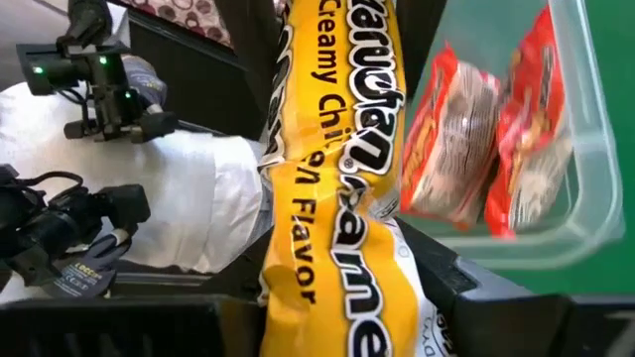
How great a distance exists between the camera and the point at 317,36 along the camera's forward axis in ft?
0.26

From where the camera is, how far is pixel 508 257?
146mm

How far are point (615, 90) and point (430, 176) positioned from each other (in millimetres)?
159

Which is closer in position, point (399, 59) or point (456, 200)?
point (399, 59)

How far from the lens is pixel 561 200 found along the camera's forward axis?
222mm

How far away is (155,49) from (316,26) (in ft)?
6.52

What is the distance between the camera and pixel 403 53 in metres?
0.08

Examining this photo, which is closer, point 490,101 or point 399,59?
point 399,59

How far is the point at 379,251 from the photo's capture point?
0.06m

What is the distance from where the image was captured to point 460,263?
0.07 meters

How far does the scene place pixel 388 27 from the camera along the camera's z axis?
8.2cm

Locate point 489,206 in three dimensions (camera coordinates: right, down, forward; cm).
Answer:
(10.9, 1.8, 20.0)

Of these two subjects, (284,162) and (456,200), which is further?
(456,200)

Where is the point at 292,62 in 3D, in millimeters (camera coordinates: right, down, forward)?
(-6, -28, 78)

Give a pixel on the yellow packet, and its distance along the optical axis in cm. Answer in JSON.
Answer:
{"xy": [327, 288], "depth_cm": 5.4}

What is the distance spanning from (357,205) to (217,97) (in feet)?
6.99

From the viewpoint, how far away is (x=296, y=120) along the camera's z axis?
0.07 m

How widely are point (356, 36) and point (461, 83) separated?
0.19 metres
